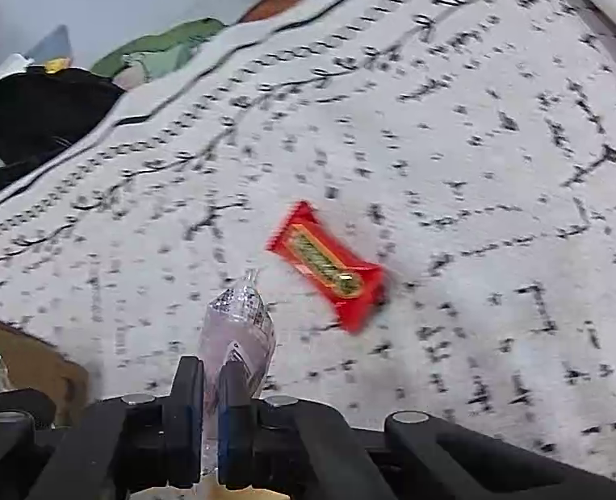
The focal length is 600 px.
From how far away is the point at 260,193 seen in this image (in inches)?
13.95

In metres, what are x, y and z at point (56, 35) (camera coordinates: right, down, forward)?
(-0.726, -0.635, 1.578)

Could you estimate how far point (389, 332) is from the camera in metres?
0.280

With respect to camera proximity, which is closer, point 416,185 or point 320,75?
point 416,185

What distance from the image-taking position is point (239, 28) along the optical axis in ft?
1.388

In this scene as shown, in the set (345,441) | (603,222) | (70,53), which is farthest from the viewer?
(70,53)

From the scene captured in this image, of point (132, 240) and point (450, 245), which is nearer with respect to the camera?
point (450, 245)

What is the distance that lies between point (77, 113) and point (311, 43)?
2.899 feet

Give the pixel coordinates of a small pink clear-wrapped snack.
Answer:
(237,341)

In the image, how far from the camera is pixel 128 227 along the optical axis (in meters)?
0.392

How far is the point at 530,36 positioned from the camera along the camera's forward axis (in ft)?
0.966

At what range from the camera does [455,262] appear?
0.261 metres

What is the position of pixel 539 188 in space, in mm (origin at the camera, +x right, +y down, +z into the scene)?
(110, -28, 269)

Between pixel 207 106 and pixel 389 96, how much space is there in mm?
134

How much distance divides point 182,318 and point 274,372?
0.072 metres

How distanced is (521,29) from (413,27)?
0.067m

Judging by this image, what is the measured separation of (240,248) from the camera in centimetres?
33.8

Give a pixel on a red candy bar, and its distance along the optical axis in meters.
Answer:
(326, 264), 0.292 meters

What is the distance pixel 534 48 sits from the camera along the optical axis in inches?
11.44
